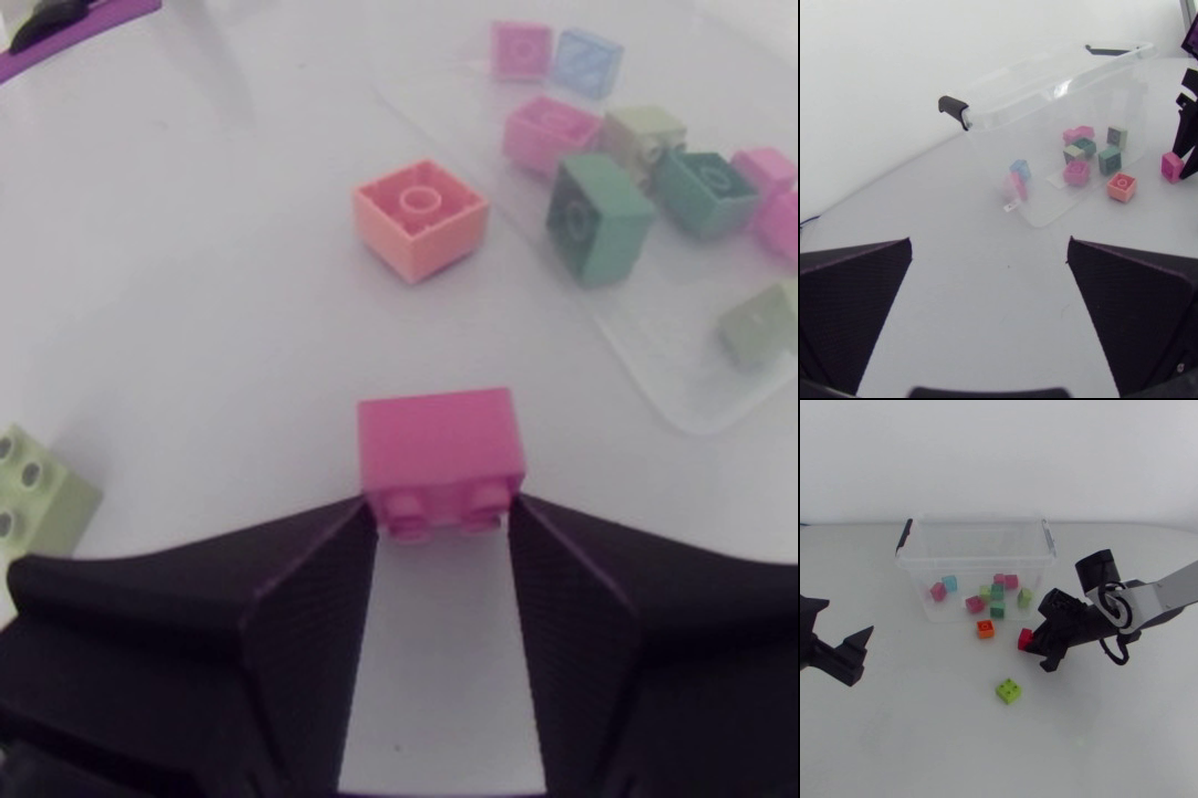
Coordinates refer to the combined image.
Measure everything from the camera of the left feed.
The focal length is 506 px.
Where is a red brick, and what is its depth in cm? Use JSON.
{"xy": [422, 233], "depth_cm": 14.2}
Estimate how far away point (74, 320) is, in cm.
14.7
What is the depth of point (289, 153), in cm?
20.0
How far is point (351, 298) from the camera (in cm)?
15.7
